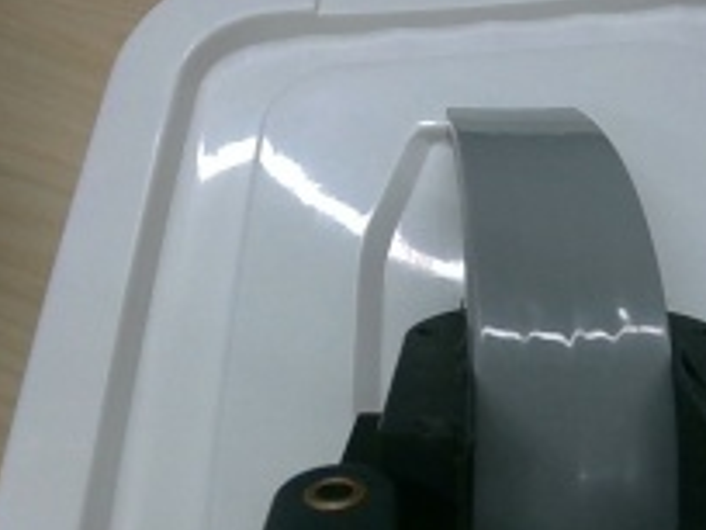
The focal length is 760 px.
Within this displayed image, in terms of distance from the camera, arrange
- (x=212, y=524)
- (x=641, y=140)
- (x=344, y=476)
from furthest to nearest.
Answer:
(x=641, y=140) > (x=212, y=524) > (x=344, y=476)

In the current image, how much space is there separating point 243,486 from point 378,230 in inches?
2.32

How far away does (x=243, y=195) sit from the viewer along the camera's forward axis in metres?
0.173

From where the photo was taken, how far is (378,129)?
0.563 ft

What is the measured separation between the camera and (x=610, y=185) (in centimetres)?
9.2

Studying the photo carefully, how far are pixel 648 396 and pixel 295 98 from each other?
12.4 cm

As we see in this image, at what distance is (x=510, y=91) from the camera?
16.8cm

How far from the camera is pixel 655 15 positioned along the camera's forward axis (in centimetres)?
16.9

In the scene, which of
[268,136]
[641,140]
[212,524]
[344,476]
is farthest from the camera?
[268,136]

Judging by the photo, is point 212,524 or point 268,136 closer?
point 212,524

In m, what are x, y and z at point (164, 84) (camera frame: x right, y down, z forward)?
(-0.041, -0.040, 0.183)

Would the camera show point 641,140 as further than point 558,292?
Yes

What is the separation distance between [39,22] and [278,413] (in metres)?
0.232

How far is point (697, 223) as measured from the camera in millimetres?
139

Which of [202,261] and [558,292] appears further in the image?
[202,261]

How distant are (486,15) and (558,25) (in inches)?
0.67

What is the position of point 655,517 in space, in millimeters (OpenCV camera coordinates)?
(32, 27, 74)

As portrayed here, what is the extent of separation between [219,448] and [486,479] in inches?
2.80

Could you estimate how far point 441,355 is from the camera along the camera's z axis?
8.8 cm

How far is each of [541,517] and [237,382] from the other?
0.263 feet

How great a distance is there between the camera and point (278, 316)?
0.497 ft

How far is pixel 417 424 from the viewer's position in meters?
0.073

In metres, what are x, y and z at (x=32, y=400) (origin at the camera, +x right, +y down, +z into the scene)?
(-0.054, 0.024, 0.140)
